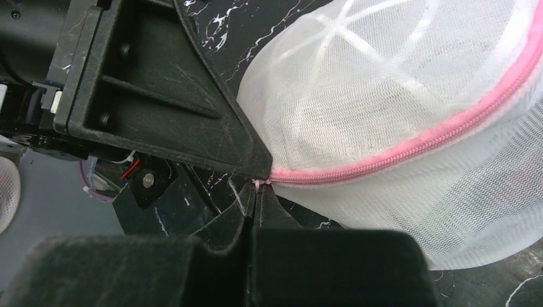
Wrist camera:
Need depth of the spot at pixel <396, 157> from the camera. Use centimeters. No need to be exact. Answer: 11
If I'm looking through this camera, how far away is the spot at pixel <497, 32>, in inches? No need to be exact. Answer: 4
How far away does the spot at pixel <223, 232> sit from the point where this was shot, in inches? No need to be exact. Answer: 3
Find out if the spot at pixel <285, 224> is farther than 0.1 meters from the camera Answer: no
